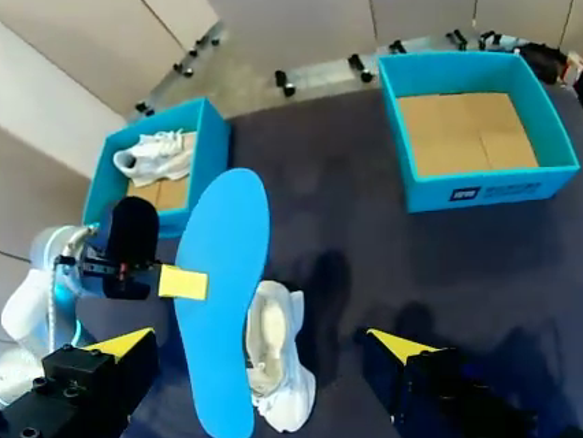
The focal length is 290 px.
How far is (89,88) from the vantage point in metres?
1.656

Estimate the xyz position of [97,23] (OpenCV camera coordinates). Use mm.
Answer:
(-1343, -1454, 1375)

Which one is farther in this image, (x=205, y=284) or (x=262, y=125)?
(x=262, y=125)

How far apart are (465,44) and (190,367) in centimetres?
225.3

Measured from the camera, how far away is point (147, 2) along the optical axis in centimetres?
156.0

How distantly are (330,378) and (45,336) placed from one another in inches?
18.85

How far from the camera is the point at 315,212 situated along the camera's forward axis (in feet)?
1.968

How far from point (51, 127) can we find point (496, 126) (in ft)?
6.769

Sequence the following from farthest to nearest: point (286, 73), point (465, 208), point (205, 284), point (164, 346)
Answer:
point (286, 73)
point (164, 346)
point (465, 208)
point (205, 284)

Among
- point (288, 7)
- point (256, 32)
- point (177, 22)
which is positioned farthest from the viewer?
point (177, 22)

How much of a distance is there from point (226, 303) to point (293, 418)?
35.0cm

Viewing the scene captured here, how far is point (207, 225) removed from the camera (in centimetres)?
24.5

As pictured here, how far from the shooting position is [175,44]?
2.038 metres

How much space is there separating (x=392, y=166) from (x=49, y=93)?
6.561ft

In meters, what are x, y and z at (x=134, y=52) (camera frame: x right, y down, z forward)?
(-1.209, -1.362, 1.782)

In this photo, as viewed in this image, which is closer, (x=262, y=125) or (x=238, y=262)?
(x=238, y=262)

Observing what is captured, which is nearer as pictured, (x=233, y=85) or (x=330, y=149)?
(x=330, y=149)

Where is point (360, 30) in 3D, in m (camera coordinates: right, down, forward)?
(0.434, -1.104, 1.407)

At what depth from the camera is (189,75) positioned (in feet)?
7.159

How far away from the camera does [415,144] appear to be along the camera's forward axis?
0.579 meters

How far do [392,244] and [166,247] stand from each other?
531 millimetres

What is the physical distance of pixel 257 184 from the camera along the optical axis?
9.64 inches

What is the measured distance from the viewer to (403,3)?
4.006 ft
